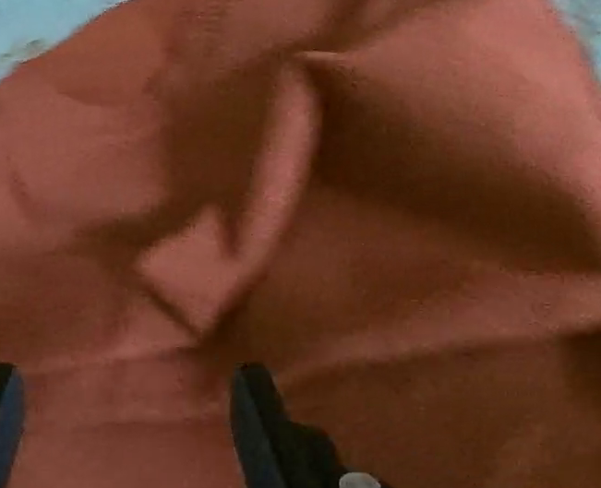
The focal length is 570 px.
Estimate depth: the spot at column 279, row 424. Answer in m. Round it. 0.10
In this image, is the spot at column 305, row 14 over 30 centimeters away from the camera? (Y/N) N.
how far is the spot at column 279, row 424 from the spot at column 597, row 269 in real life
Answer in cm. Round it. 12
